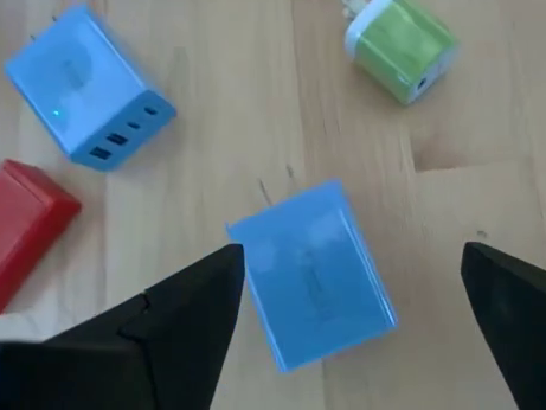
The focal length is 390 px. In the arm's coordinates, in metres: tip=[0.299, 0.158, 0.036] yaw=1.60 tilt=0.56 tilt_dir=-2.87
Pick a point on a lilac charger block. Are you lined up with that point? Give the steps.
Lilac charger block: at (313, 275)
Going straight down, the gripper lands at: (362, 262)
Error right in the picture ≈ -0.017 m
Error up in the picture ≈ -0.005 m
Picture right, in the arm's axes = (cos(yaw), sin(yaw)) = (cos(1.60), sin(1.60)) = (-0.029, 1.000)
Picture up, in the arm's axes = (-sin(yaw), cos(yaw)) = (-1.000, -0.029)
Move = error right × picture right + error up × picture up = -0.017 × (-0.029, 1.000) + (-0.005) × (-1.000, -0.029) = (0.005, -0.017) m
Goal = tip + move = (0.299, 0.158) + (0.005, -0.017) = (0.304, 0.141) m
Distance to move = √(0.005² + (-0.017)²) = 0.018 m
Lined up (within 0.02 m)? 0.018 < 0.02, so yes
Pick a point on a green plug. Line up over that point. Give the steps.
Green plug: at (400, 43)
Going straight down, the gripper lands at: (362, 262)
Error right in the picture ≈ 0.016 m
Error up in the picture ≈ 0.080 m
Picture right, in the arm's axes = (cos(yaw), sin(yaw)) = (cos(1.60), sin(1.60)) = (-0.029, 1.000)
Picture up, in the arm's axes = (-sin(yaw), cos(yaw)) = (-1.000, -0.029)
Move = error right × picture right + error up × picture up = 0.016 × (-0.029, 1.000) + 0.080 × (-1.000, -0.029) = (-0.080, 0.014) m
Goal = tip + move = (0.299, 0.158) + (-0.080, 0.014) = (0.219, 0.172) m
Distance to move = √((-0.080)² + 0.014²) = 0.081 m
Already lined up (within 0.02 m)? 0.081 ≥ 0.02, so no
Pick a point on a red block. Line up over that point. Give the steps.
Red block: at (4, 236)
Going straight down, the gripper lands at: (362, 262)
Error right in the picture ≈ -0.154 m
Error up in the picture ≈ 0.010 m
Picture right, in the arm's axes = (cos(yaw), sin(yaw)) = (cos(1.60), sin(1.60)) = (-0.029, 1.000)
Picture up, in the arm's axes = (-sin(yaw), cos(yaw)) = (-1.000, -0.029)
Move = error right × picture right + error up × picture up = -0.154 × (-0.029, 1.000) + 0.010 × (-1.000, -0.029) = (-0.006, -0.154) m
Goal = tip + move = (0.299, 0.158) + (-0.006, -0.154) = (0.293, 0.004) m
Distance to move = √((-0.006)² + (-0.154)²) = 0.154 m
Already lined up (within 0.02 m)? 0.154 ≥ 0.02, so no
